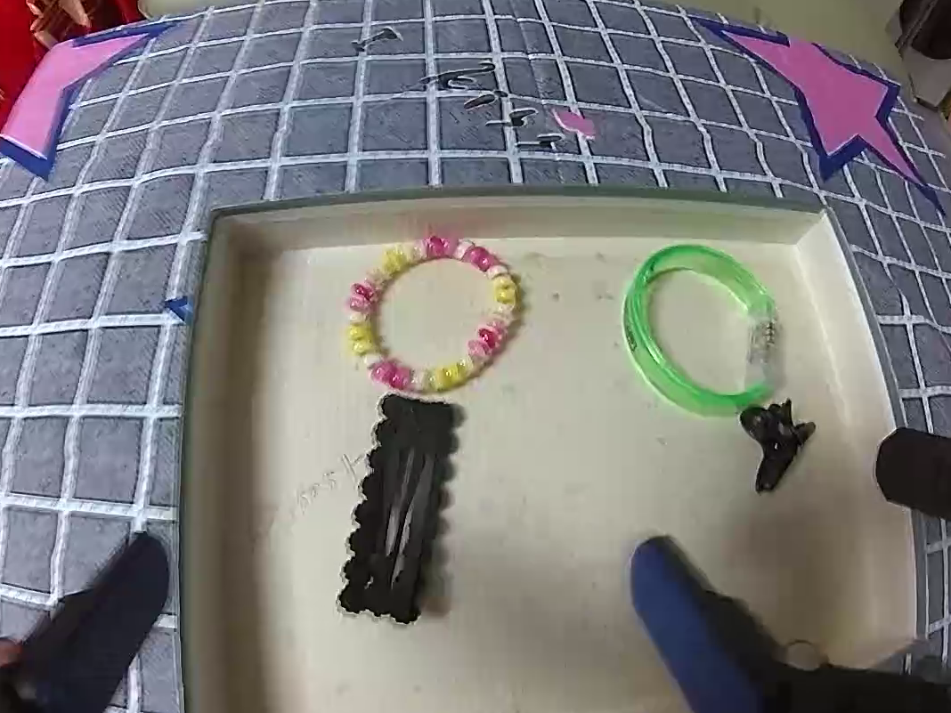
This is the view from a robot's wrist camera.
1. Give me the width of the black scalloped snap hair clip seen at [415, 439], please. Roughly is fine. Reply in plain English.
Best guess: 28 millimeters.
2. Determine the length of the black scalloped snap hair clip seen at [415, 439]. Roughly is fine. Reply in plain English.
It measures roughly 79 millimeters.
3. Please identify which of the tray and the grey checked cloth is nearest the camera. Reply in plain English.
the tray
